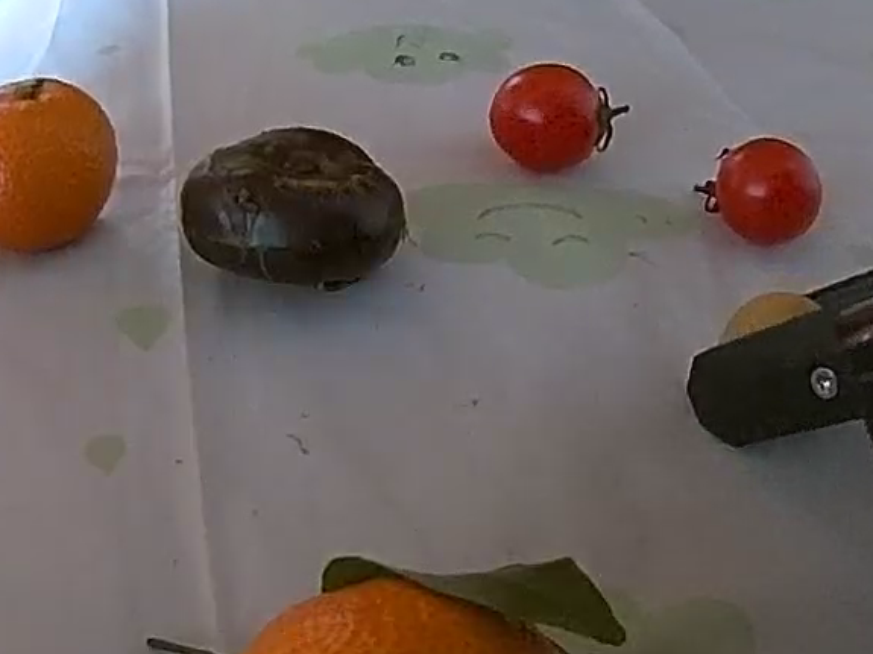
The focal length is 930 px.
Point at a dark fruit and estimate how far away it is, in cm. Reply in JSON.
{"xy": [298, 208], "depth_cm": 16.9}
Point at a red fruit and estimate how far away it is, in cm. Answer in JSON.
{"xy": [550, 113], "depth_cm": 21.1}
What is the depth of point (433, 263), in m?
0.20
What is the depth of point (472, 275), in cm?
19.3
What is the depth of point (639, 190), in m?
0.22
